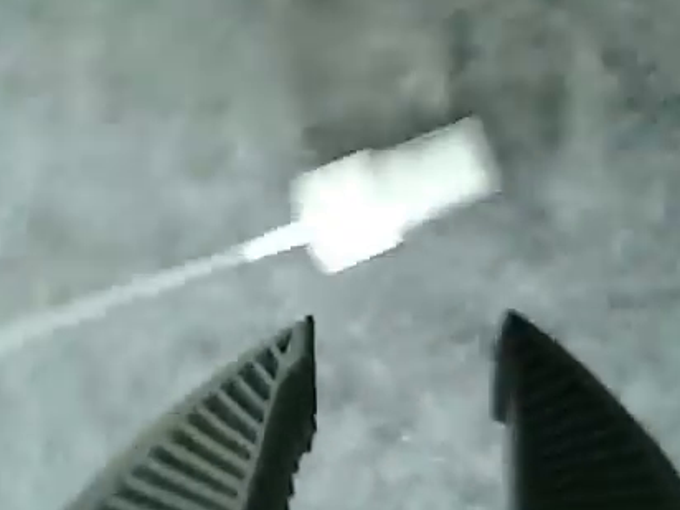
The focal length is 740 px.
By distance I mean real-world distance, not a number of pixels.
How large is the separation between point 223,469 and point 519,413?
0.041 metres

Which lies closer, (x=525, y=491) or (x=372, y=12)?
(x=525, y=491)

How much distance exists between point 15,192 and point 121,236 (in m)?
0.027

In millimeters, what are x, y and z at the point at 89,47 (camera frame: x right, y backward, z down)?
(-56, -174, -47)

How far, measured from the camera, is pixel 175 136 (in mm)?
176

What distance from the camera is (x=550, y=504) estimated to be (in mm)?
88

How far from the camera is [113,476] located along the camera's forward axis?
3.75 inches

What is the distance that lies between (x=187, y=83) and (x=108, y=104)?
2.0 cm

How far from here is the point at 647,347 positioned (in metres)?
0.175

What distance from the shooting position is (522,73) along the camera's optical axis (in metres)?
0.159

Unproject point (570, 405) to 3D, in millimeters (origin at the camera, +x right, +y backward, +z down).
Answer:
(33, -104, 21)

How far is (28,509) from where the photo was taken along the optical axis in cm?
21.9

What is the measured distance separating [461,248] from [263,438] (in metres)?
0.085

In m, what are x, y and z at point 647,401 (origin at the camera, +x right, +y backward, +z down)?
(0.076, -0.179, 0.036)

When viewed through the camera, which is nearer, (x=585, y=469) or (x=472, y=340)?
(x=585, y=469)

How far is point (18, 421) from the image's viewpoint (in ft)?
0.685

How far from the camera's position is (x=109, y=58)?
17.4 centimetres

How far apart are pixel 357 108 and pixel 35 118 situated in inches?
2.99

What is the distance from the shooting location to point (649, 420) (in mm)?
180

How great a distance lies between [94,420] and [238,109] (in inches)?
3.68

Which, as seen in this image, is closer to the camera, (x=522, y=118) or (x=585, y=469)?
(x=585, y=469)
